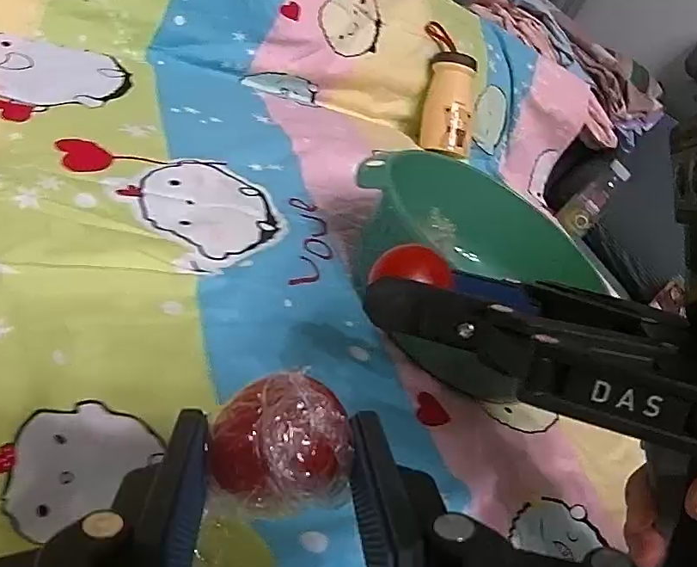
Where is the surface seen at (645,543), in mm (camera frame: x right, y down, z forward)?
(120, 99, 166)

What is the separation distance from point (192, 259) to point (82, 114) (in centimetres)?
16.4

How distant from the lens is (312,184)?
0.44 meters

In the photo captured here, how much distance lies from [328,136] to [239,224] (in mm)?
227

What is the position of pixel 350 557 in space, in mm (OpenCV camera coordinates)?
(3, 111, 195)

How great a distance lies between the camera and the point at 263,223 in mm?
357

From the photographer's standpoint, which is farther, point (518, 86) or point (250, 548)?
point (518, 86)

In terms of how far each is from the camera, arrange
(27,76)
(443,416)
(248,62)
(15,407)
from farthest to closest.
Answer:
(248,62) → (27,76) → (443,416) → (15,407)

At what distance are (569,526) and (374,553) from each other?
251 mm

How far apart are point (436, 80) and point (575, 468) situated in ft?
1.72

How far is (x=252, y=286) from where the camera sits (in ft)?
0.98

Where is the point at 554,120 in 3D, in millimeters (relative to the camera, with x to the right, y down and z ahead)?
(361, -279, 833)

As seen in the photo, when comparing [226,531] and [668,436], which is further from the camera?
[226,531]

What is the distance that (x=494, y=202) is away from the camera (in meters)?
0.44

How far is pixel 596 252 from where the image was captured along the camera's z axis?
925 millimetres

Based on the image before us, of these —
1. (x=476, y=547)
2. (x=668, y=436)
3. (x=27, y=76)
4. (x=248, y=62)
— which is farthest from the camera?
(x=248, y=62)

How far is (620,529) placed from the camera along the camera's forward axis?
29.7cm

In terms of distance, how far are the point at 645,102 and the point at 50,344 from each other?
1.08 m

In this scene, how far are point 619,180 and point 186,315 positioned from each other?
851mm

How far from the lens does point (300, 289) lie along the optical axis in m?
0.32

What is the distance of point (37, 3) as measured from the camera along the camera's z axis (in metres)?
0.41

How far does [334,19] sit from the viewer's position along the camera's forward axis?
0.58 m

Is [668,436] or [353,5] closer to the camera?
[668,436]
